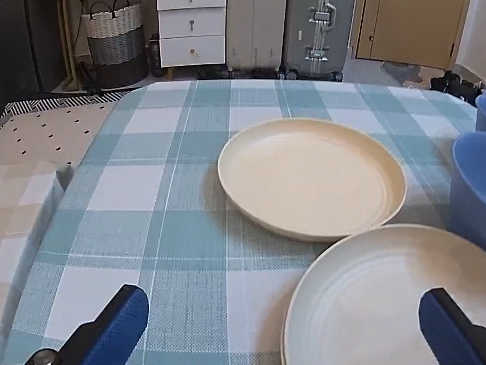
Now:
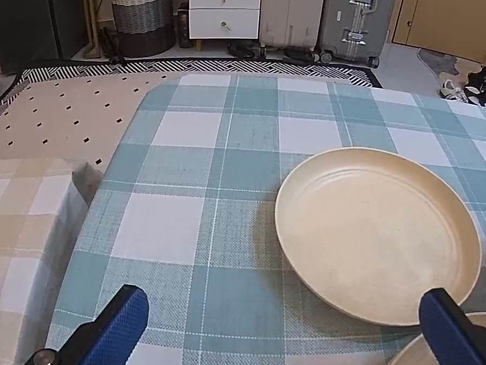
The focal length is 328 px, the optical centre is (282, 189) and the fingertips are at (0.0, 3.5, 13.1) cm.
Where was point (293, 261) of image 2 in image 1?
[235, 198]
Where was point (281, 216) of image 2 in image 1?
[224, 169]
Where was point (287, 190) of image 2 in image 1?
[229, 150]
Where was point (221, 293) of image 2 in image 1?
[174, 229]
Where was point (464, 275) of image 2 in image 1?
[392, 204]
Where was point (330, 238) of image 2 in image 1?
[268, 184]
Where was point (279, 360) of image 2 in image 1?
[221, 275]
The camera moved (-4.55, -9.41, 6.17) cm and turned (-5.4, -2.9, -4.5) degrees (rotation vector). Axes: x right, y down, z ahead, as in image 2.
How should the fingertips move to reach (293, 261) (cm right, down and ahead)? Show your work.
In image 1: (235, 198)
Lens distortion: small
With the camera's turn undone = (235, 198) rotated by (5.4, 2.9, 4.5) degrees = (252, 164)
Shift in y = 164 - 261 = -97 px
Pixels from centre = 164 - 189 = -25 px
Depth = (focal length · move down - pixels from centre · move ahead) / shift = (328 · (-9.41) - (-25) · 6.17) / (-97) = (-3086.48 - (-154.25)) / (-97) = -2932.23 / (-97) = 30.2 cm
Right of the camera = (x - centre x) · depth / focal length = (293 - 282) · 30.2 / 328 = 1.0 cm
Down from the camera = (y - centre y) · depth / focal length = (261 - 189) · 30.2 / 328 = 6.6 cm
Offset = (right, down, depth) - fingertips = (1.0, 6.6, 30.2) - (0.0, 3.5, 13.1) = (1.0, 3.1, 17.1) cm
Would closing now pinch that exact spot? no
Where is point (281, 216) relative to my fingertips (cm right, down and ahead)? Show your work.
In image 1: (224, 169)
Lens distortion: small
With the camera's turn undone = (224, 169) rotated by (5.4, 2.9, 4.5) degrees = (243, 134)
Shift in y = 134 - 216 = -82 px
Pixels from centre = 134 - 189 = -55 px
Depth = (focal length · move down - pixels from centre · move ahead) / shift = (328 · (-9.41) - (-55) · 6.17) / (-82) = (-3086.48 - (-339.35)) / (-82) = -2747.13 / (-82) = 33.5 cm
Right of the camera = (x - centre x) · depth / focal length = (281 - 282) · 33.5 / 328 = -0.1 cm
Down from the camera = (y - centre y) · depth / focal length = (216 - 189) · 33.5 / 328 = 2.8 cm
Offset = (right, down, depth) - fingertips = (-0.1, 2.8, 33.5) - (0.0, 3.5, 13.1) = (-0.1, -0.7, 20.4) cm
Would closing now pinch that exact spot? no
